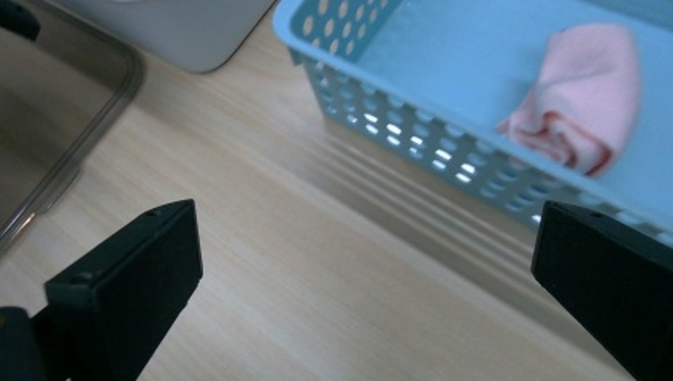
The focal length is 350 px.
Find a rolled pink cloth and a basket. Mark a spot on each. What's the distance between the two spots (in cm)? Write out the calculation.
Rolled pink cloth: pixel (584, 99), depth ≈ 16.1 cm
Basket: pixel (411, 119), depth ≈ 16.7 cm
Offset in the image plane ≈ 8.1 cm
Depth offset = 16.7 - 16.1 = 0.6 cm
Straight-line distance = √(offset in the image plane² + depth offset²) = √(8.1² + 0.6²) = 8.1 cm
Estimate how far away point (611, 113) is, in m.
0.156
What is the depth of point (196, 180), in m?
0.238
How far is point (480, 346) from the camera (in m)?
0.187
